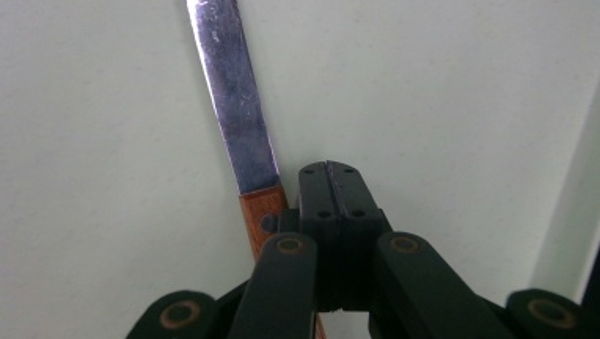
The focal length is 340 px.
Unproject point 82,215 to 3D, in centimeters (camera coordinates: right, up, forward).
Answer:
(-6.7, -1.4, 10.4)

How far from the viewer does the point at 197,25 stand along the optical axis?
0.111 metres

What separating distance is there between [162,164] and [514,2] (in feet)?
0.481

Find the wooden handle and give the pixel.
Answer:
(259, 214)

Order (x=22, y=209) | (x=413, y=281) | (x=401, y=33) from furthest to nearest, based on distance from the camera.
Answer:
(x=401, y=33)
(x=22, y=209)
(x=413, y=281)

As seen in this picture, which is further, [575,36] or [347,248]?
[575,36]

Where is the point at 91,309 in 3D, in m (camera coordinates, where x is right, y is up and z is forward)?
(-0.064, -0.043, 0.104)

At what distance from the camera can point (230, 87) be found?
11.0cm

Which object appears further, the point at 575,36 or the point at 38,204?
the point at 575,36

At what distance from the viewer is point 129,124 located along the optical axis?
0.107 meters

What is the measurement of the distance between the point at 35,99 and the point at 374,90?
10.9 cm

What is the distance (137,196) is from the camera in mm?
107

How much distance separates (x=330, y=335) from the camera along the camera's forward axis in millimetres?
102

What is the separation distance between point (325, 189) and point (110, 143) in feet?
0.229

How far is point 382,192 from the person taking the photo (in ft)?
0.398

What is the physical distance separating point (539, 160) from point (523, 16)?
0.190 ft

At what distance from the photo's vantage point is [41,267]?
0.101 meters

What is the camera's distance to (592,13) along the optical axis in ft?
0.463
